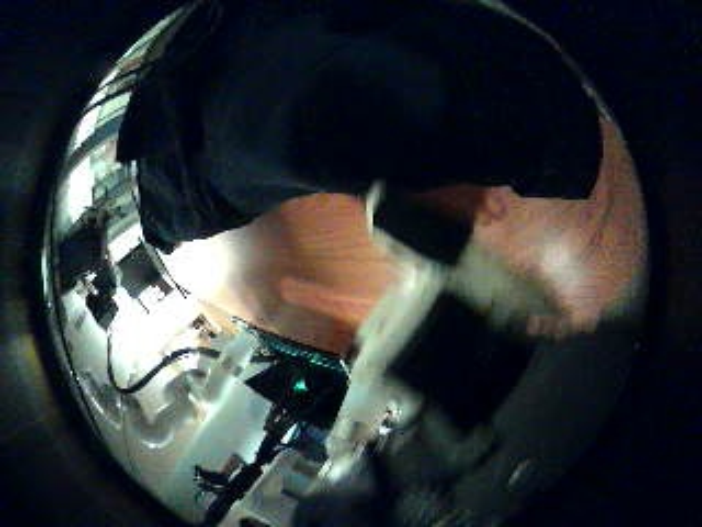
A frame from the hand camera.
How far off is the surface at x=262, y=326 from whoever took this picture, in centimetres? About 28.3 centimetres.
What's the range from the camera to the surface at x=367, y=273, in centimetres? About 11.9 centimetres.
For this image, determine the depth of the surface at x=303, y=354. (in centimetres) About 44.1 centimetres.
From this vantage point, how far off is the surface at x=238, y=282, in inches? About 8.5 inches.
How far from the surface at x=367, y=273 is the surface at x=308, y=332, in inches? About 5.8 inches.
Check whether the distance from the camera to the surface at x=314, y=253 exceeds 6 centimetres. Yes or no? Yes.
